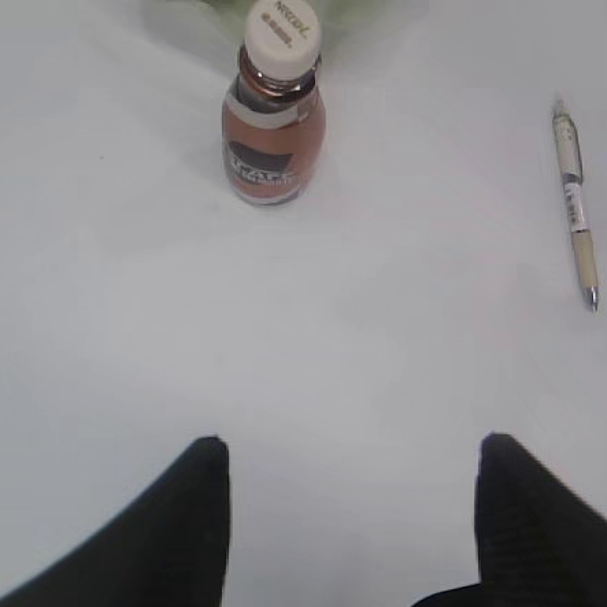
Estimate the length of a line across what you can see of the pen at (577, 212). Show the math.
Real size ≈ 15.1 cm
Edges: (560, 100), (593, 310)
Apparent size = √((593 − 560)² + (310 − 100)²) = 213 px
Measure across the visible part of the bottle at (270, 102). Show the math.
Real size ≈ 4.9 cm
Edges: (225, 102), (321, 102)
Apparent size = 321 − 225 = 96 px
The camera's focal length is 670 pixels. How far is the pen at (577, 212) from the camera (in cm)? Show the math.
Distance from the camera = focal length × real size ÷ apparent size = 670 × 15.1 ÷ 213 = 47.5 cm
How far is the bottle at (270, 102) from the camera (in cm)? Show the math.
Distance from the camera = focal length × real size ÷ apparent size = 670 × 4.9 ÷ 96 = 34.2 cm
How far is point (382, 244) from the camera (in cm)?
44.7
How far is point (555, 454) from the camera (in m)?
0.443
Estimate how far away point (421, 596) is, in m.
0.418
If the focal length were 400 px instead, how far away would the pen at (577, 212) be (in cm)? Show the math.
Distance from the camera = focal length × real size ÷ apparent size = 400 × 15.1 ÷ 213 = 28.4 cm
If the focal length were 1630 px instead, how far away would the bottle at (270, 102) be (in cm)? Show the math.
Distance from the camera = focal length × real size ÷ apparent size = 1630 × 4.9 ÷ 96 = 83.2 cm
